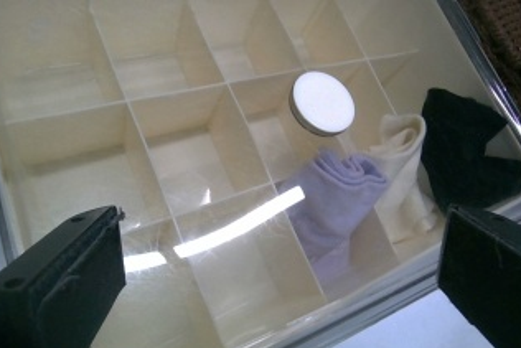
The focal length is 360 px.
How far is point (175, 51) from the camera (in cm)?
25.2
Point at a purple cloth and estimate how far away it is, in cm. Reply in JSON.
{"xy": [333, 198], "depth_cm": 18.0}
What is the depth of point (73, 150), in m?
0.20
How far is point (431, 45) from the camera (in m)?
0.27
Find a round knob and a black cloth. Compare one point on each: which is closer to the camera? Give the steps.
Round knob: pixel (322, 103), depth ≈ 18.0 cm
Black cloth: pixel (472, 152), depth ≈ 22.6 cm
Comparison: 18.0 < 22.6
Closer to the camera: round knob
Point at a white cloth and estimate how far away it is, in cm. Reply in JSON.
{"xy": [399, 162], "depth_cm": 20.1}
